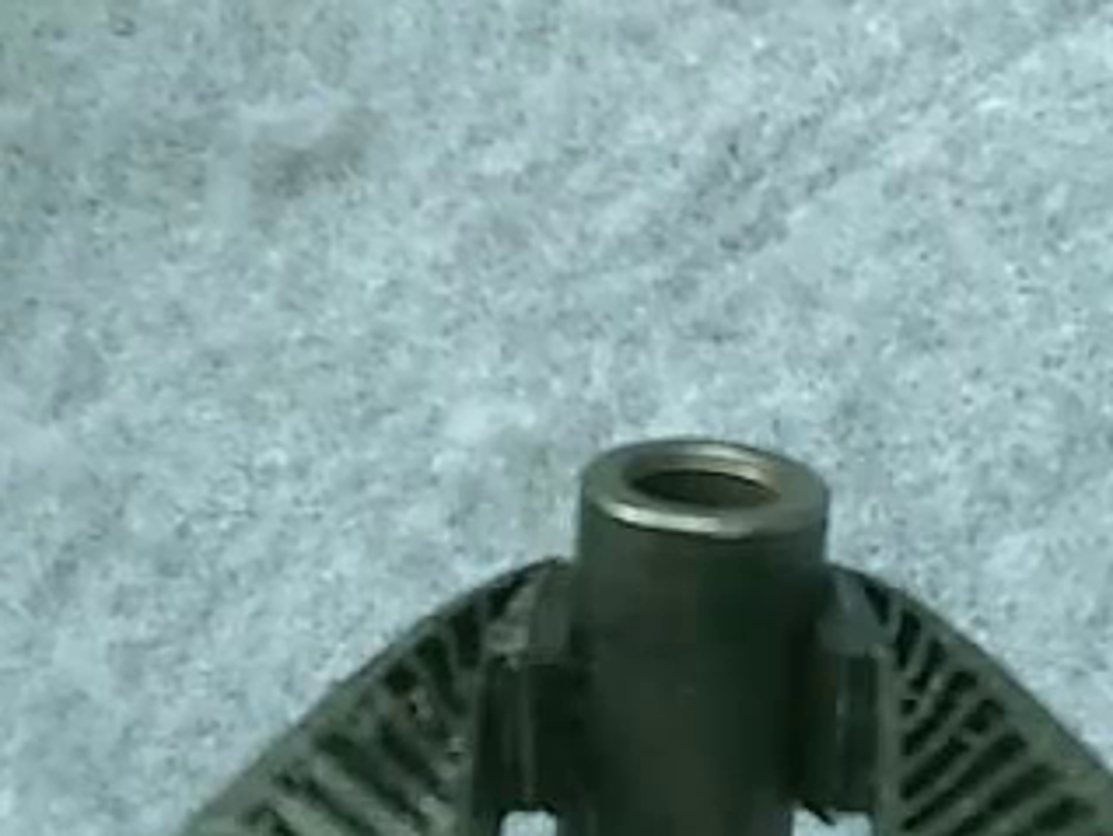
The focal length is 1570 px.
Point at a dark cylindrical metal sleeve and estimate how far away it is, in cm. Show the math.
Position in the image: (694, 589)
Endpoints: (581, 698), (791, 707)
Apparent size = √((791 - 581)² + (707 - 698)²) = 210 px
Real size ≈ 1.5 cm
Depth = focal length · real size / apparent size = 1570 · 1.5 / 210 = 11.2 cm
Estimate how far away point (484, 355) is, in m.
0.182
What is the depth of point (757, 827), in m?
0.117
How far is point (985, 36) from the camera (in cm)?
17.6
